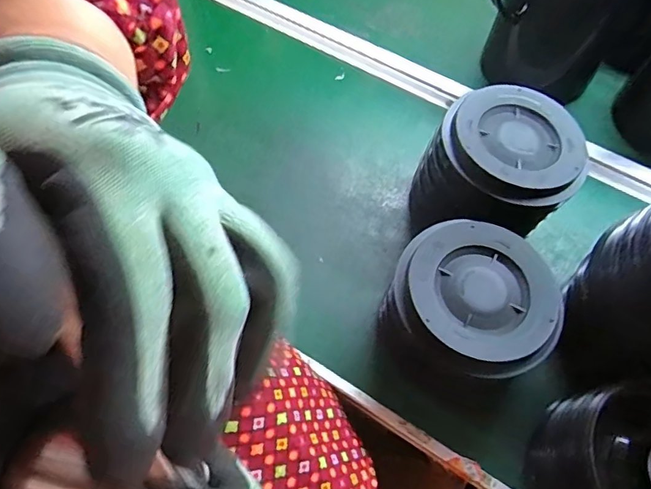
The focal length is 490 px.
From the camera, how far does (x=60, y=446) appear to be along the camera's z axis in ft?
0.61

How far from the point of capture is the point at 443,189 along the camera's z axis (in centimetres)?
44.2

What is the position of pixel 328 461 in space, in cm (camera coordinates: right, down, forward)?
(0.2, 14.4, 32.3)

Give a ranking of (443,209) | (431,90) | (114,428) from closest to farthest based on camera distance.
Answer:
(114,428), (443,209), (431,90)

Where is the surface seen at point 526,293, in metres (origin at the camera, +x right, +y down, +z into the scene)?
(0.148, 0.036, 0.360)

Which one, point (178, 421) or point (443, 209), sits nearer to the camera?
point (178, 421)

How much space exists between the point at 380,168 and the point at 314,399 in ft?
0.86

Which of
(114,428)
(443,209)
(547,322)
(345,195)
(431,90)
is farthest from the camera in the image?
(431,90)

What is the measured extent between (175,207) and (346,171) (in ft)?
1.24

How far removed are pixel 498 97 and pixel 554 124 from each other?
5.3 cm

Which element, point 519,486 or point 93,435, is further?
point 519,486

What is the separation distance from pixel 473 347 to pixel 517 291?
0.06 m

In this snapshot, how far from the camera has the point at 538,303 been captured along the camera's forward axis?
353 millimetres

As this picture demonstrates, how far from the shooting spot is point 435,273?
0.36 metres

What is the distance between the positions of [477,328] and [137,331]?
27.4 centimetres

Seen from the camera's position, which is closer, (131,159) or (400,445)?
(131,159)

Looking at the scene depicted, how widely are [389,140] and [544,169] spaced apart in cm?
19.5

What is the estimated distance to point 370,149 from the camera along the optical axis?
53.5 centimetres

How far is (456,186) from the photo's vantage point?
16.99 inches

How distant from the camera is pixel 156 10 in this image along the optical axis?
0.23 metres

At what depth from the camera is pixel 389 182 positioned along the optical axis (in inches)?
19.76

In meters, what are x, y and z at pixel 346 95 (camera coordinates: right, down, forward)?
(0.025, -0.177, 0.580)

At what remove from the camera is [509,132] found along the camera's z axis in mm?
412
